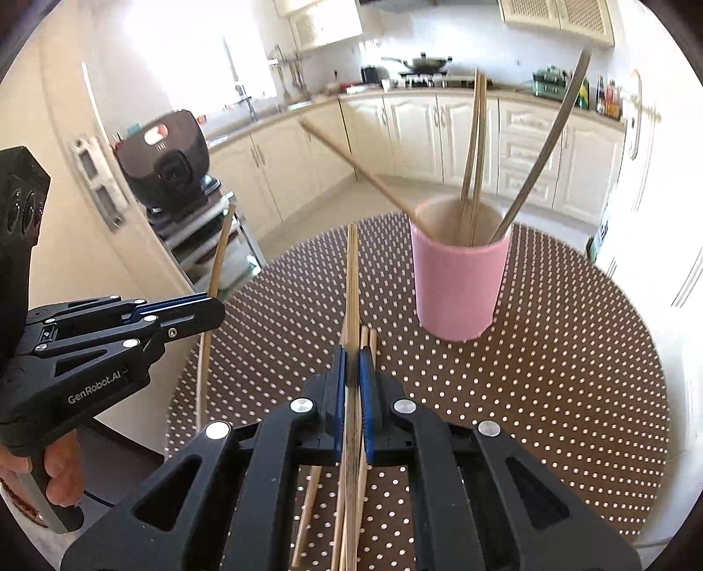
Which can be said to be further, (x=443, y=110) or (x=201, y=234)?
(x=443, y=110)

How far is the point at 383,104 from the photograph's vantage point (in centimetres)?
157.1

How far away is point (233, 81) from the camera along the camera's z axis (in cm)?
156.5

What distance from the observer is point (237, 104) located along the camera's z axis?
65.08 inches

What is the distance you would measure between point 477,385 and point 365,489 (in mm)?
124

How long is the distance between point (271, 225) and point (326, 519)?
171.6 cm

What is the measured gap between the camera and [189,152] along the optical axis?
611 mm

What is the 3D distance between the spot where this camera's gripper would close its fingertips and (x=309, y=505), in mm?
132

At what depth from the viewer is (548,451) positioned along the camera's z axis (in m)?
0.141

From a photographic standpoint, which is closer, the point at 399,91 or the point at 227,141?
the point at 227,141

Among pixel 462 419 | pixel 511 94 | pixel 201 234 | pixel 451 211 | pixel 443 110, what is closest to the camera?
pixel 462 419

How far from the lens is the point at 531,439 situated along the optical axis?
15.4cm

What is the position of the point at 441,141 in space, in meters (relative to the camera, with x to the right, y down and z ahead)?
(0.611, -0.967, 1.535)

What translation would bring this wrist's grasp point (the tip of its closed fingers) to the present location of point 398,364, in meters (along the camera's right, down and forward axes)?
(0.043, 0.032, 0.106)

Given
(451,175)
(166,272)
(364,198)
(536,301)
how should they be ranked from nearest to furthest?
(536,301) → (166,272) → (451,175) → (364,198)

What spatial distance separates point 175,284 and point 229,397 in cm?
21.0

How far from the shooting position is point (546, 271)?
26.7 cm

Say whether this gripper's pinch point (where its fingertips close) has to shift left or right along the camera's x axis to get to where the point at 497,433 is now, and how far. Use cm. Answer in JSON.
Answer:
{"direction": "right", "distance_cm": 4.0}

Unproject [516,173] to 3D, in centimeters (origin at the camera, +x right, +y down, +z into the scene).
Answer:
(104.7, -71.3, 134.9)

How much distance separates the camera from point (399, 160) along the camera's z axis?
1852 mm

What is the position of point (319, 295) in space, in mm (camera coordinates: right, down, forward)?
(-35, 9, 320)

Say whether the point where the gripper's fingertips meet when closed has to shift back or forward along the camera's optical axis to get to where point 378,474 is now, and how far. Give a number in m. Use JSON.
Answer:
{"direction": "forward", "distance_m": 0.039}

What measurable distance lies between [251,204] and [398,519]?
1648 millimetres

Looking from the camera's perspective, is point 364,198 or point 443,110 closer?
point 443,110

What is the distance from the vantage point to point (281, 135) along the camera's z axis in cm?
148.9

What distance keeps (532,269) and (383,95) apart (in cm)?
180.0

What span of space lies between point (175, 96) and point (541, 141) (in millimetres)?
2428
